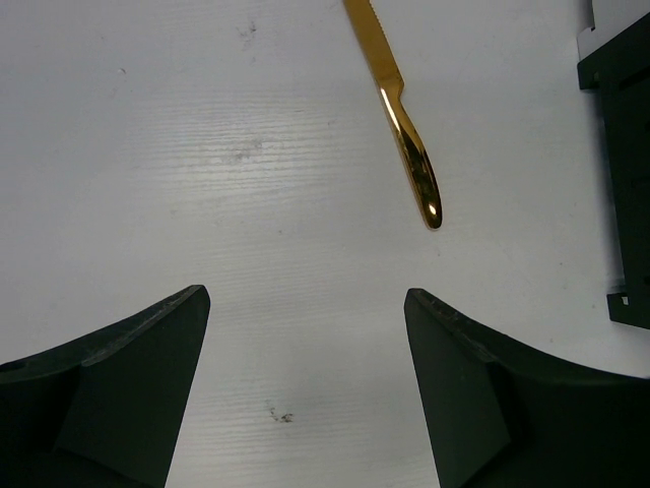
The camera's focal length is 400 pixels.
* **farther object (the spot at pixel (446, 455) | the spot at pixel (327, 147)):** The spot at pixel (327, 147).
* **farther object (the spot at pixel (473, 38) | the spot at pixel (186, 292)):** The spot at pixel (473, 38).
* **the spot at pixel (297, 267) distance from lens:** 27.6 centimetres.
* **Euclidean distance the spot at pixel (477, 236) to the spot at pixel (473, 38):** 14.1 centimetres.
